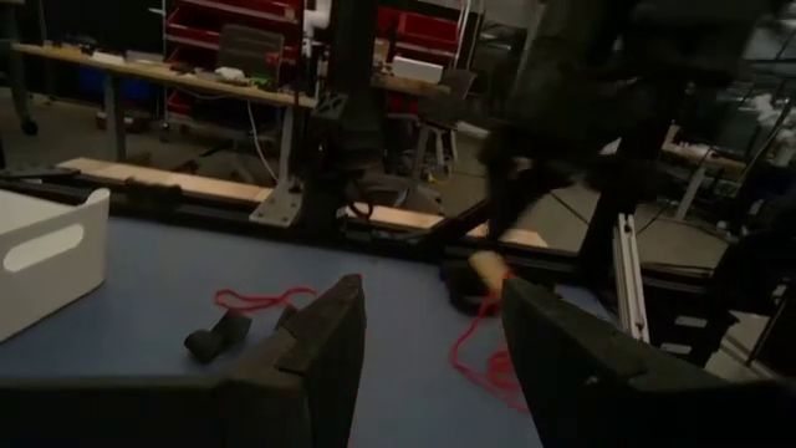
the white basket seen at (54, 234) distance from fingertips:
32.0 cm.
